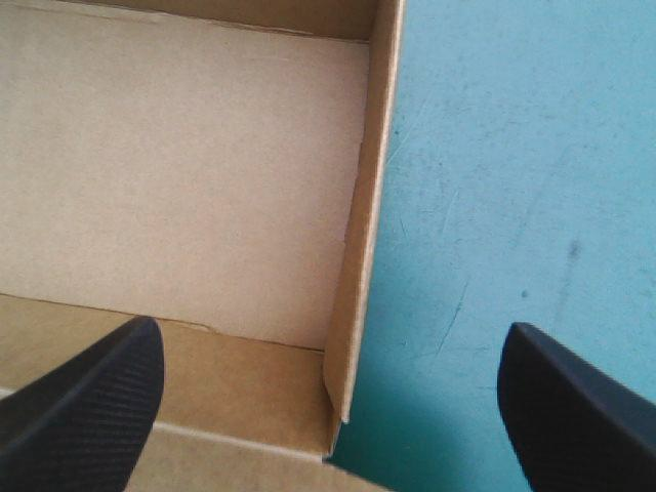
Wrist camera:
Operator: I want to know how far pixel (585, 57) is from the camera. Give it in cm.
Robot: 29.3 centimeters
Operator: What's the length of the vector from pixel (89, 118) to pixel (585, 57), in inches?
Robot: 11.4 inches
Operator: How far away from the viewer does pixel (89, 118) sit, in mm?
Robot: 301 millimeters
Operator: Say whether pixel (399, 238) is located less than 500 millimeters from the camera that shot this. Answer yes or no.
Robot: yes
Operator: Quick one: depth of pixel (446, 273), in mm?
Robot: 288 millimeters
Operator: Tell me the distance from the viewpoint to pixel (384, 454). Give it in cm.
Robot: 28.3 centimeters
